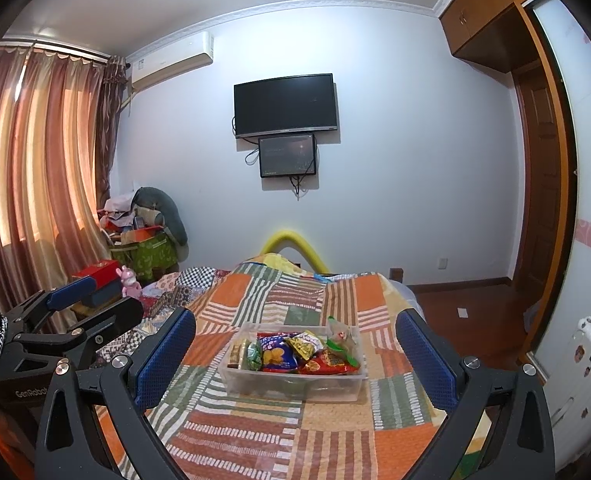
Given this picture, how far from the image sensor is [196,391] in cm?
36.9

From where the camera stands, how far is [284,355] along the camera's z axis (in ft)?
1.24

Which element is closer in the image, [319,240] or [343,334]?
[343,334]

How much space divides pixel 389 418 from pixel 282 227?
1.54 m

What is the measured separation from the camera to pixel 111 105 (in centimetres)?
145.3

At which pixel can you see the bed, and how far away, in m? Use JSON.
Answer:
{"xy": [321, 434], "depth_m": 0.274}

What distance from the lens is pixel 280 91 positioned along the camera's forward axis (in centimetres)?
142.0

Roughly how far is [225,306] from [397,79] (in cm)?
180.0

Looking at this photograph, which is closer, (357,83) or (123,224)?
(357,83)

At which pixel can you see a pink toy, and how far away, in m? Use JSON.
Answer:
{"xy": [129, 283], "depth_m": 0.996}

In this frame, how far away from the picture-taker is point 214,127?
1.61 m

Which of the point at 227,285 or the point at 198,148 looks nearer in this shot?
the point at 227,285

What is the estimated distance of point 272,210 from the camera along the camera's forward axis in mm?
1730

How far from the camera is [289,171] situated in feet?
5.14

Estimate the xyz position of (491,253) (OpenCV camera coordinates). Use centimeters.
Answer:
(170.4, 10.2, 156.7)

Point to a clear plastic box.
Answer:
(340,387)

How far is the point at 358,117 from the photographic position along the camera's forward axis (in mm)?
1469

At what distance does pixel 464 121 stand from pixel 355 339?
185.0 centimetres

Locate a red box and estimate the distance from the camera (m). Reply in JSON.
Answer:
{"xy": [96, 271], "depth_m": 0.894}

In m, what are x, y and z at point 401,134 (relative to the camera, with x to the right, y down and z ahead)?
(0.745, -0.746, 1.456)

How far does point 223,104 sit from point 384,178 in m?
1.31
